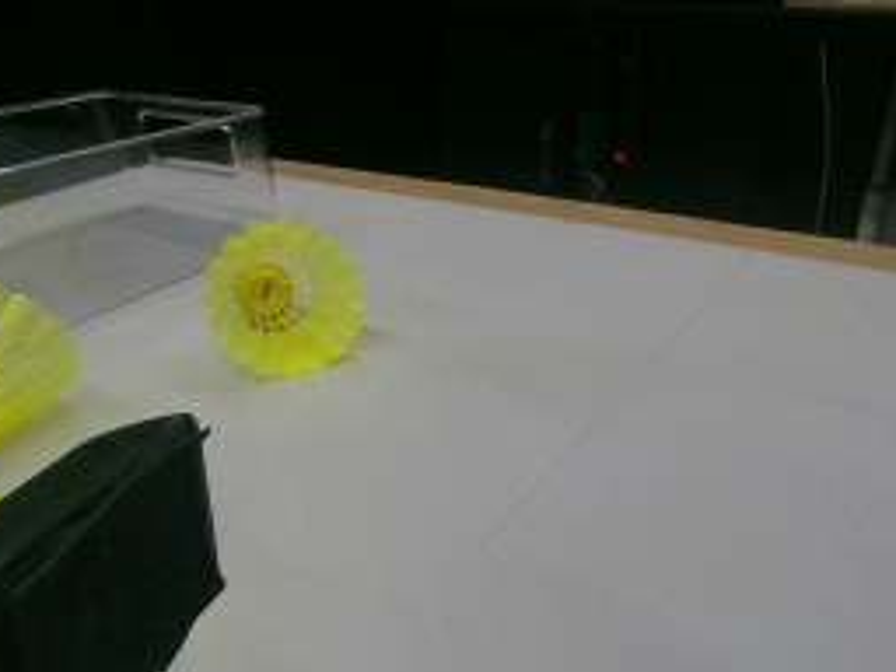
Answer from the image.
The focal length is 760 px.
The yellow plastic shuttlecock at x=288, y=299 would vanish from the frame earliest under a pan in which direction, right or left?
Right.
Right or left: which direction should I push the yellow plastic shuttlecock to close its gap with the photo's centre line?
Right.
